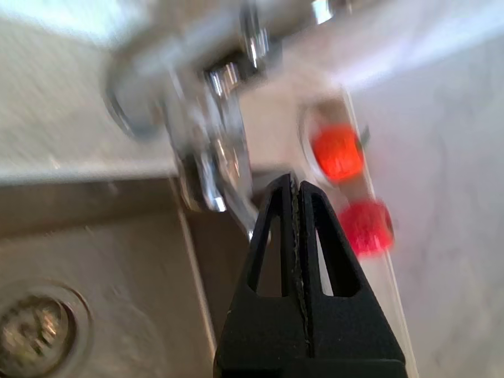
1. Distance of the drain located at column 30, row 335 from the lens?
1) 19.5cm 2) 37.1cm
2
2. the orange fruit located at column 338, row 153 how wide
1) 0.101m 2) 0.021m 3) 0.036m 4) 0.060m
4
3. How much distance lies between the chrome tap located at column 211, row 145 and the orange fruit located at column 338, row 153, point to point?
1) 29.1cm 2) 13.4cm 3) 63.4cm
1
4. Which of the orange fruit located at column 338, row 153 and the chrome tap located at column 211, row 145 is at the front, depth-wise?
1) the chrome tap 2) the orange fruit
1
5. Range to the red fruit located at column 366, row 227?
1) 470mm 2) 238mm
1
